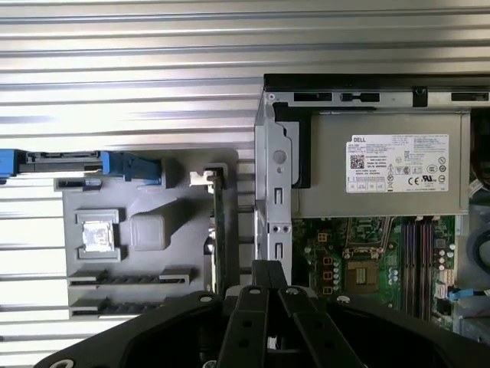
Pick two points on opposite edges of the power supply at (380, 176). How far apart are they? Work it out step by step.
Physical size ~ 7.8 cm
Edge pixels: (379, 110), (381, 215)
Apparent size = sqrt((381 - 379)**2 + (215 - 110)**2) = 105 px
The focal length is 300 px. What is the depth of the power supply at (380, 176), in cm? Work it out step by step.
Distance = focal length * physical size / apparent size = 300 * 7.8 / 105 = 22.3 cm
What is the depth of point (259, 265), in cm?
16.0
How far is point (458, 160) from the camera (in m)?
0.224
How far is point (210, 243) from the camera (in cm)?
30.9
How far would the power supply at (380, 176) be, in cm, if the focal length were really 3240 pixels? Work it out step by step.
Distance = focal length * physical size / apparent size = 3240 * 7.8 / 105 = 240.7 cm
